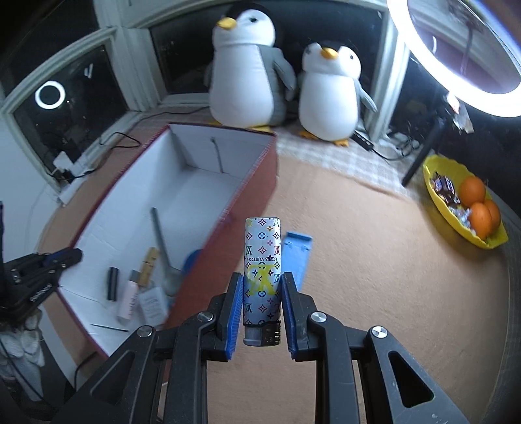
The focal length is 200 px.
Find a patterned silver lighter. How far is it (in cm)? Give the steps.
Pixel: (262, 271)
Opposite edges: (243, 281), (279, 282)
Size in pixels = √((279 - 243)² + (282 - 281)²) = 36 px
True size ≈ 2.1 cm
Distance from the camera = focal length × true size / size in pixels = 200 × 2.1 / 36 = 11.7 cm
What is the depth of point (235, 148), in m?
0.28
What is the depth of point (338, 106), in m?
0.30
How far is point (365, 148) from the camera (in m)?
0.37
